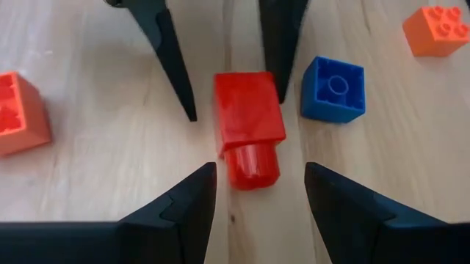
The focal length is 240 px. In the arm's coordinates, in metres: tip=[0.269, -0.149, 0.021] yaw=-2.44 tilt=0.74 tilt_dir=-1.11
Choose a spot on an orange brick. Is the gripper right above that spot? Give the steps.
Orange brick: at (20, 111)
Where the gripper would land: (258, 175)
Offset right in the image ≈ -0.109 m
Offset up in the image ≈ 0.026 m
Image right, in the arm's axes = (cos(yaw), sin(yaw)) = (cos(-2.44), sin(-2.44)) = (-0.764, -0.645)
Image up, in the arm's axes = (-sin(yaw), cos(yaw)) = (0.645, -0.764)
Move = offset right × image right + offset up × image up = -0.109 × (-0.764, -0.645) + 0.026 × (0.645, -0.764) = (0.100, 0.050) m
Target = tip + move = (0.269, -0.149) + (0.100, 0.050) = (0.369, -0.099) m
Length of the move = √(0.100² + 0.050²) = 0.112 m
Lined up (within 0.02 m)? 0.112 ≥ 0.02, so no
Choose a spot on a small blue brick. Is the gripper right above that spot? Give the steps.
Small blue brick: at (333, 87)
Where the gripper would land: (258, 175)
Offset right in the image ≈ 0.052 m
Offset up in the image ≈ 0.058 m
Image right, in the arm's axes = (cos(yaw), sin(yaw)) = (cos(-2.44), sin(-2.44)) = (-0.764, -0.645)
Image up, in the arm's axes = (-sin(yaw), cos(yaw)) = (0.645, -0.764)
Move = offset right × image right + offset up × image up = 0.052 × (-0.764, -0.645) + 0.058 × (0.645, -0.764) = (-0.002, -0.078) m
Target = tip + move = (0.269, -0.149) + (-0.002, -0.078) = (0.267, -0.227) m
Length of the move = √((-0.002)² + (-0.078)²) = 0.078 m
Lined up (within 0.02 m)? 0.078 ≥ 0.02, so no
